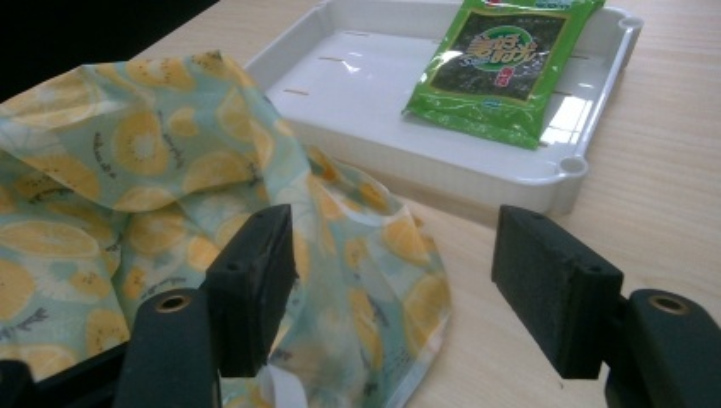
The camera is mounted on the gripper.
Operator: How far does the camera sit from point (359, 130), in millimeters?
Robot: 330 mm
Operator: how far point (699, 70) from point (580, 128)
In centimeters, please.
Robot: 11.2 cm
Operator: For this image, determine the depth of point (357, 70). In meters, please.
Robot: 0.389 m
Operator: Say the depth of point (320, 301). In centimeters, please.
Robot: 13.0 cm
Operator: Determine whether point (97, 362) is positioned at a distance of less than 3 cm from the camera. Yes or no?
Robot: No
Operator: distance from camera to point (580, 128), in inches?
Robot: 10.7 in
